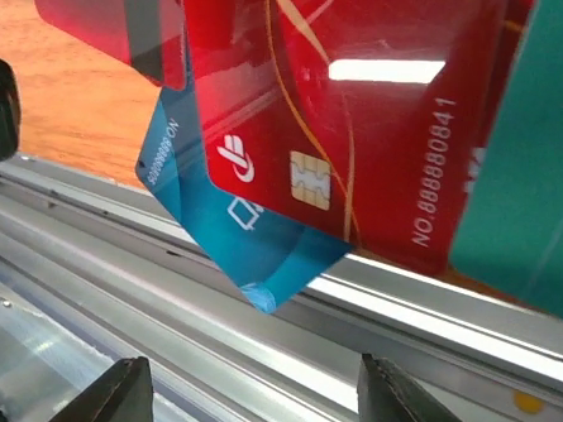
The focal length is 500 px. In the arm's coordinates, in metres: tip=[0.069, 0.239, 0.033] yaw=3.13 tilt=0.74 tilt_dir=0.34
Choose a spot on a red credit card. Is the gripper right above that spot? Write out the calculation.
Red credit card: at (344, 25)
Where the gripper would land: (356, 278)
Offset right in the image ≈ -0.004 m
Offset up in the image ≈ 0.062 m
Image right, in the arm's axes = (cos(yaw), sin(yaw)) = (cos(3.13), sin(3.13)) = (-1.000, 0.012)
Image up, in the arm's axes = (-sin(yaw), cos(yaw)) = (-0.012, -1.000)
Move = offset right · image right + offset up · image up = -0.004 · (-1.000, 0.012) + 0.062 · (-0.012, -1.000) = (0.003, -0.062) m
Target = tip + move = (0.069, 0.239) + (0.003, -0.062) = (0.072, 0.177) m
Distance to move = √(0.003² + (-0.062)²) = 0.062 m
Lined up (within 0.02 m)? 0.062 ≥ 0.02, so no
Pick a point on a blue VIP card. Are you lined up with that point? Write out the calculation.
Blue VIP card: at (271, 255)
Where the gripper would land: (356, 278)
Offset right in the image ≈ -0.017 m
Offset up in the image ≈ 0.005 m
Image right, in the arm's axes = (cos(yaw), sin(yaw)) = (cos(3.13), sin(3.13)) = (-1.000, 0.012)
Image up, in the arm's axes = (-sin(yaw), cos(yaw)) = (-0.012, -1.000)
Move = offset right · image right + offset up · image up = -0.017 · (-1.000, 0.012) + 0.005 · (-0.012, -1.000) = (0.017, -0.005) m
Target = tip + move = (0.069, 0.239) + (0.017, -0.005) = (0.086, 0.234) m
Distance to move = √(0.017² + (-0.005)²) = 0.018 m
Lined up (within 0.02 m)? 0.018 < 0.02, so yes
